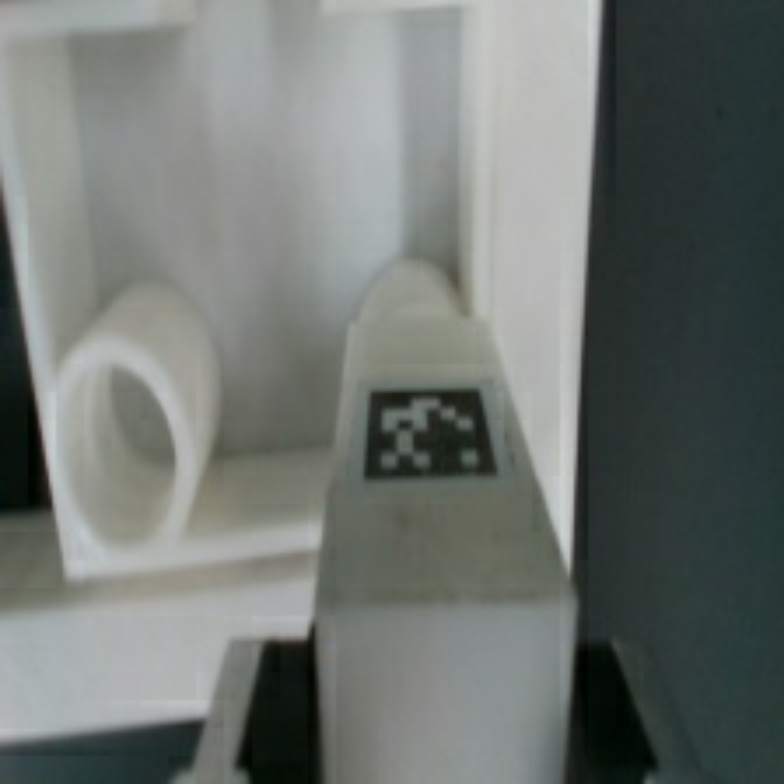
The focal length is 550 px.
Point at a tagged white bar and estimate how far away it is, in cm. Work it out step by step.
Location: (435, 526)
Edge pixels: (323, 549), (558, 549)
Size in pixels = 558 - 323 = 235 px
Real size ≈ 3.0 cm
Depth = focal length · real size / size in pixels = 550 · 3.0 / 235 = 7.0 cm
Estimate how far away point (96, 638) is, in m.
0.13
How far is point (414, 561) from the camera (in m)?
0.07
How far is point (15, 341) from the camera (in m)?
0.15
